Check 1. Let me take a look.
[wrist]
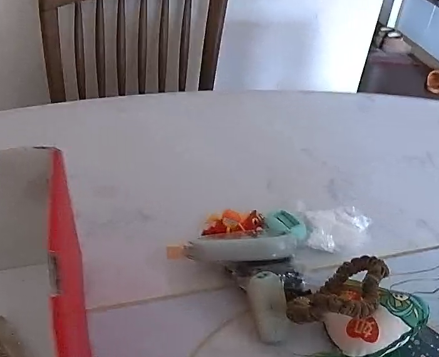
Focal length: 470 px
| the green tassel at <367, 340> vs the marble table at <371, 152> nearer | The green tassel |
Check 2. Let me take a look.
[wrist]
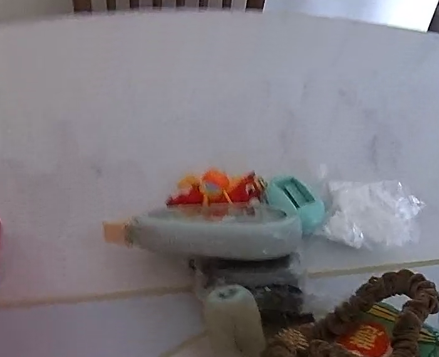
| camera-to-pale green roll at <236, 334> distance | 0.18 m |
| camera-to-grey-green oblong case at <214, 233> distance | 0.22 m |
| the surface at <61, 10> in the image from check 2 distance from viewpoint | 1.07 m |
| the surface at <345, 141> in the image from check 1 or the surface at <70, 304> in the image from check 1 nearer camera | The surface at <70, 304> in the image from check 1 |
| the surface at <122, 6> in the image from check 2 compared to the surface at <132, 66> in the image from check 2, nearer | The surface at <132, 66> in the image from check 2 |
